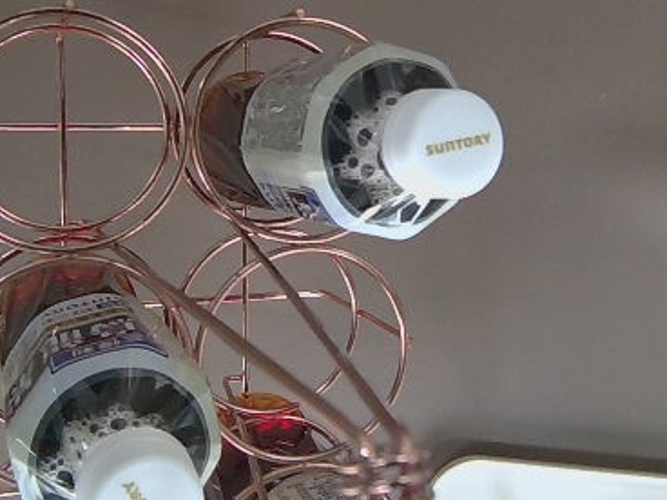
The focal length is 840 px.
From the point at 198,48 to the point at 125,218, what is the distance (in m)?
0.12

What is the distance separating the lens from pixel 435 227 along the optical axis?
0.56 meters

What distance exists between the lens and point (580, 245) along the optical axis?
0.58m

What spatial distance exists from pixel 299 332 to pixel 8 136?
0.22 meters

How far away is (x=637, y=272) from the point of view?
58.8 cm

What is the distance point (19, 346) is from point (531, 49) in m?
0.38

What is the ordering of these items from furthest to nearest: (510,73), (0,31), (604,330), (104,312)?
(604,330) → (510,73) → (0,31) → (104,312)

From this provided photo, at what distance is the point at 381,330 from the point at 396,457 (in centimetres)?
30.5

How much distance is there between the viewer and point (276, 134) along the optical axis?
0.30 meters

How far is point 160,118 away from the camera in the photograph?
0.52m

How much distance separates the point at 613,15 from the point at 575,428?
286 mm

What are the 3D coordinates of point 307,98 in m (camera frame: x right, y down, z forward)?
(-0.009, -0.052, 0.284)

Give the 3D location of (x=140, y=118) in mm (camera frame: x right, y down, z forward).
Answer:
(-120, -82, 520)

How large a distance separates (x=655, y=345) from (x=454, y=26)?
0.27 metres

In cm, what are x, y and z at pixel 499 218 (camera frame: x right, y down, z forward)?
(11.1, -2.1, 56.6)

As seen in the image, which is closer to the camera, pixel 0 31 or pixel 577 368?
pixel 0 31

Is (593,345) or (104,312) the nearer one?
(104,312)

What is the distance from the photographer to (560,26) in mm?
546

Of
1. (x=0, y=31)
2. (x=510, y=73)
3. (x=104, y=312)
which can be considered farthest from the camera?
(x=510, y=73)

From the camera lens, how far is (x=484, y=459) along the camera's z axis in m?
0.59

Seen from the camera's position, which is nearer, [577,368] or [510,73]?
[510,73]

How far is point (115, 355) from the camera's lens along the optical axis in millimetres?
277

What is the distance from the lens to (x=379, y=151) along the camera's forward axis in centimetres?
25.9
